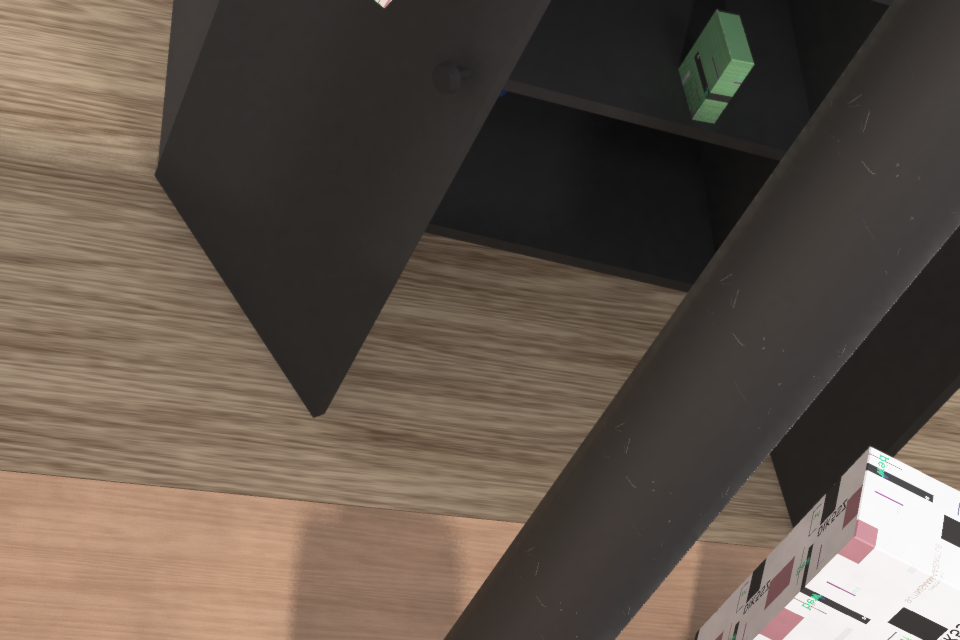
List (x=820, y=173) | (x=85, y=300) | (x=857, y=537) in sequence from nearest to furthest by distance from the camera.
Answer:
(x=820, y=173), (x=857, y=537), (x=85, y=300)

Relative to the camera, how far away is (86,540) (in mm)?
1046

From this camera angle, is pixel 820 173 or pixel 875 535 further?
pixel 875 535

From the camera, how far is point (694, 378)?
647 millimetres

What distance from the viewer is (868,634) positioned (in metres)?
1.018

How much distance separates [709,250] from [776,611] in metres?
1.268

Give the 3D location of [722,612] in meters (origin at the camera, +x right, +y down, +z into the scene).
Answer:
(0.142, 0.171, 1.129)

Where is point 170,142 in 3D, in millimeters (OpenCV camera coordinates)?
(-320, -184, 1993)

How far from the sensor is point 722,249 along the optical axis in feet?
2.091

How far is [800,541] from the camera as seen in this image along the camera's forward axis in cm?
105.1

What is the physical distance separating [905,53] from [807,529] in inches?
21.24

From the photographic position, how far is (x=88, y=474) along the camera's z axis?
178.8 cm

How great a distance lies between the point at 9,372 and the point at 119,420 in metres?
0.112

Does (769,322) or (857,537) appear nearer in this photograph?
(769,322)

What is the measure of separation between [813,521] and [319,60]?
2.788 feet

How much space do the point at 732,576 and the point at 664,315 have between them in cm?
101.5

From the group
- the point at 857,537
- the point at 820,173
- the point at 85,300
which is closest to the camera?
the point at 820,173

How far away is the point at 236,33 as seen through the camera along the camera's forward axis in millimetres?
1844

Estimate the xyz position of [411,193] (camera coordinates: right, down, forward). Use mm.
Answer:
(-60, -111, 1696)

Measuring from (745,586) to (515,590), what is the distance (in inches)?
15.08

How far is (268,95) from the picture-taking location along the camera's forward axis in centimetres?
182.9

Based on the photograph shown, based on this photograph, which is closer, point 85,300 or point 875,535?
point 875,535

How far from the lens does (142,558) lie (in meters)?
1.052
